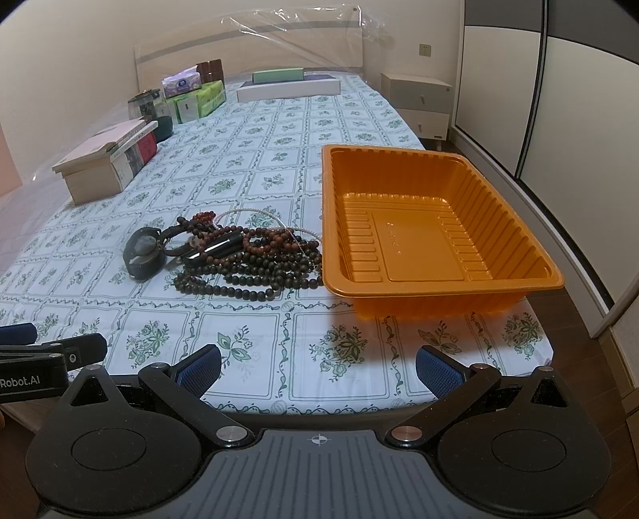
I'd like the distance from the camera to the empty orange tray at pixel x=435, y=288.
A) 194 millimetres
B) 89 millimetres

A)

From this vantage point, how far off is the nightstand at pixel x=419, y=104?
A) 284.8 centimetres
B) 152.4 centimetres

B)

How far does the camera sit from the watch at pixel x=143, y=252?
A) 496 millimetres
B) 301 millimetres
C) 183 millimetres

B)

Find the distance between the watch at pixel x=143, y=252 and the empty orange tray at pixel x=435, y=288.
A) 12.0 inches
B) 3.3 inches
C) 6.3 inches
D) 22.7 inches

A)

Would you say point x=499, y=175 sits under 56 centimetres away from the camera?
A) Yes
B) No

B)

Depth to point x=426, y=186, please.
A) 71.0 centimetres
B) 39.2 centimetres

B)

